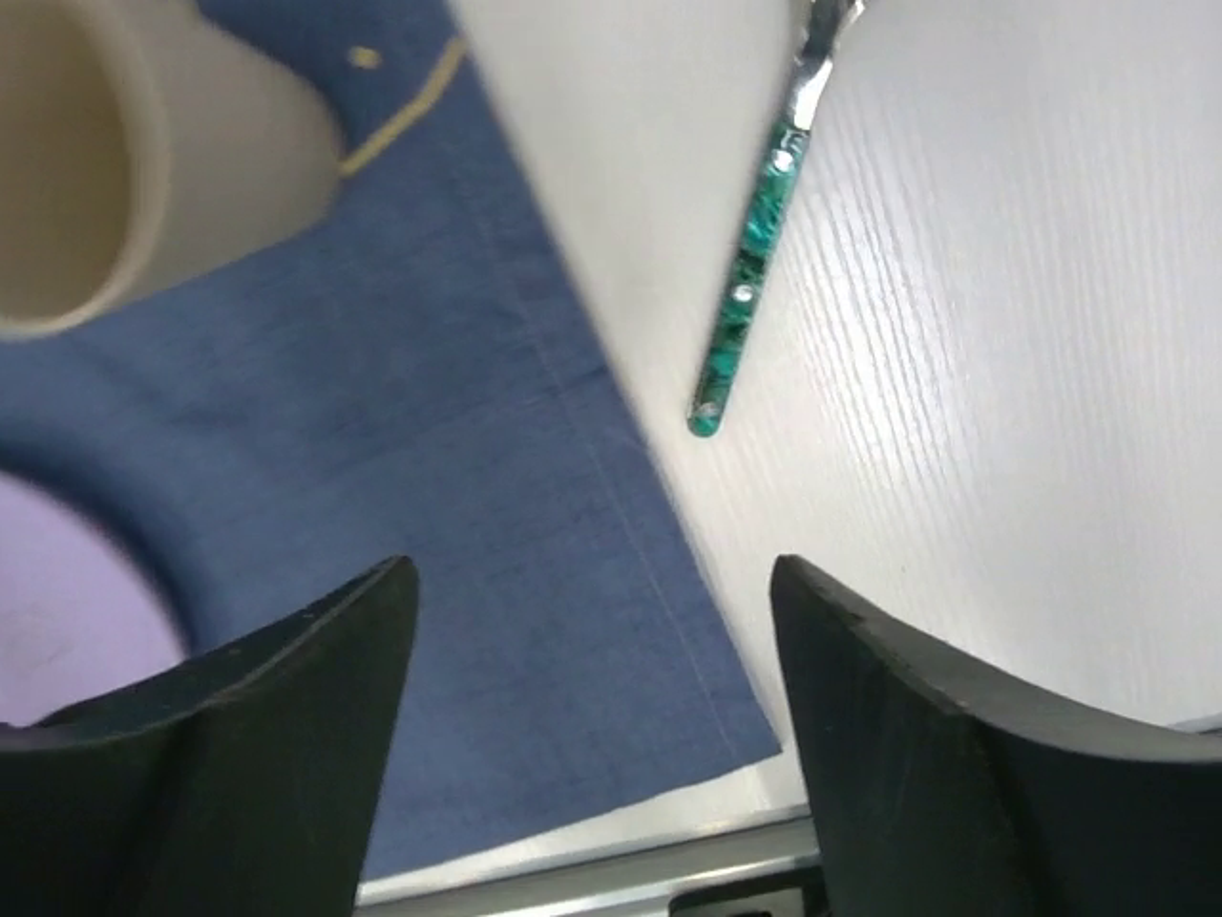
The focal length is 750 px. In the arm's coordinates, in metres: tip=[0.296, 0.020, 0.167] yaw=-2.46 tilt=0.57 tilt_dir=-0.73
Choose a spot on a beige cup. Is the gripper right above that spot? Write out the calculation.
Beige cup: at (163, 151)
Where the gripper would land: (635, 397)
Gap right in the image ≈ -0.096 m
Gap up in the image ≈ 0.079 m
Image right, in the arm's axes = (cos(yaw), sin(yaw)) = (cos(-2.46), sin(-2.46)) = (-0.777, -0.630)
Image up, in the arm's axes = (-sin(yaw), cos(yaw)) = (0.630, -0.777)
Move = gap right × image right + gap up × image up = -0.096 × (-0.777, -0.630) + 0.079 × (0.630, -0.777) = (0.124, -0.001) m
Target = tip + move = (0.296, 0.020) + (0.124, -0.001) = (0.420, 0.019) m
Length of the move = √(0.124² + (-0.001)²) = 0.124 m
Lined up (within 0.02 m)? 0.124 ≥ 0.02, so no
